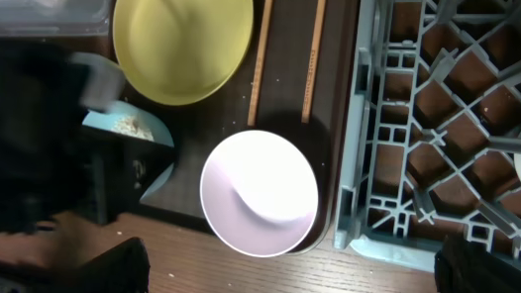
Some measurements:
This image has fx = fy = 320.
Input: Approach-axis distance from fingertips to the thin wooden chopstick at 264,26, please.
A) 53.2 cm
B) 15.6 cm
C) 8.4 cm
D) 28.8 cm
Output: D) 28.8 cm
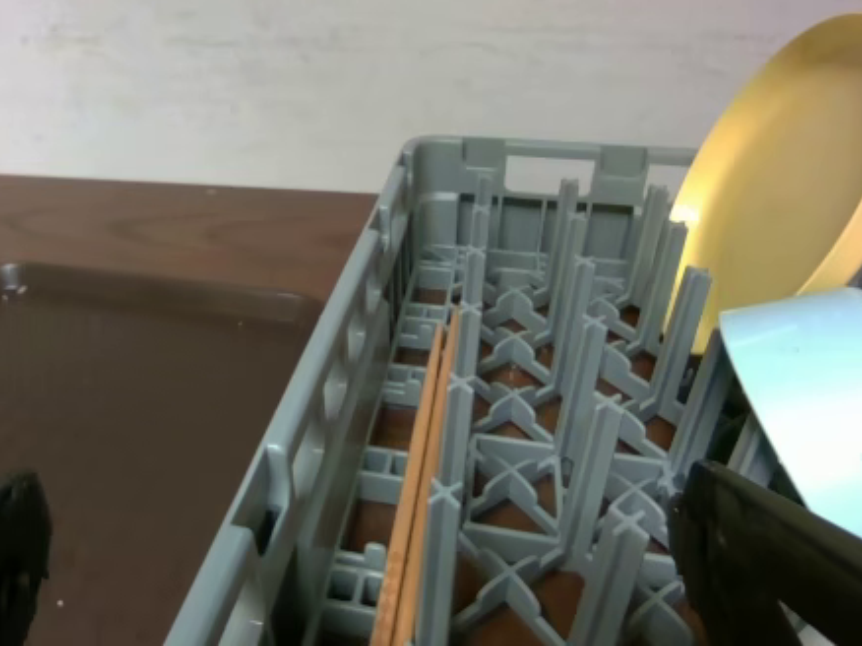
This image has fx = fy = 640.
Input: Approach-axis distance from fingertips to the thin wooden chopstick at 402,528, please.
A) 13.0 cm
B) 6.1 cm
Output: A) 13.0 cm
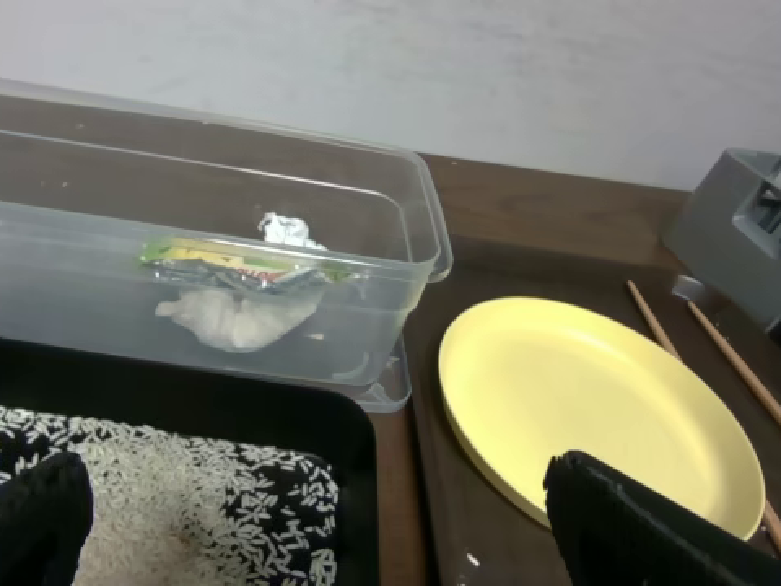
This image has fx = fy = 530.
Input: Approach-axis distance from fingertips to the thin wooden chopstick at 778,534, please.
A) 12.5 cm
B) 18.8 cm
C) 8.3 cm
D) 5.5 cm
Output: A) 12.5 cm
